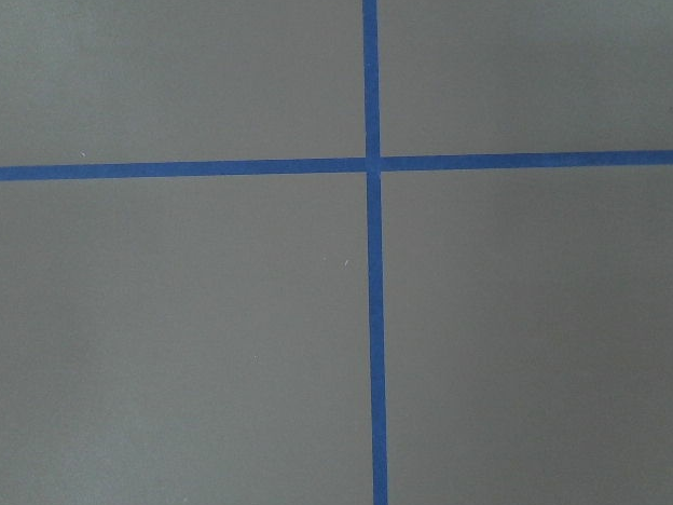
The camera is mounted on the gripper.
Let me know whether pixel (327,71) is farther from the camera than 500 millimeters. No.
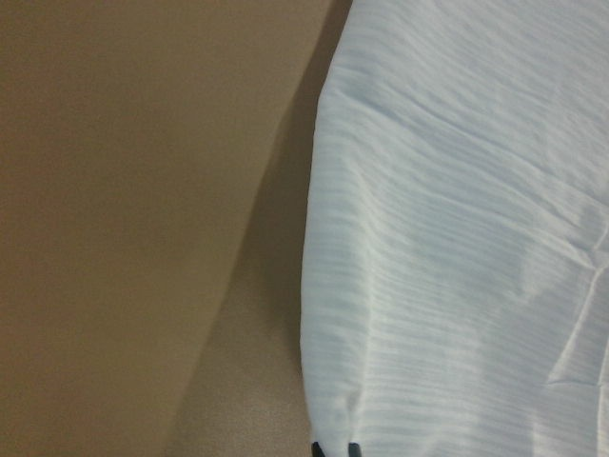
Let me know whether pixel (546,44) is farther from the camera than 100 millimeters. Yes.
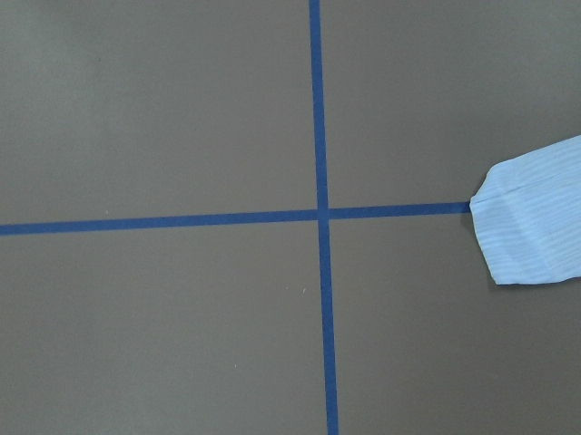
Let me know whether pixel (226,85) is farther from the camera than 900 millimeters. No.
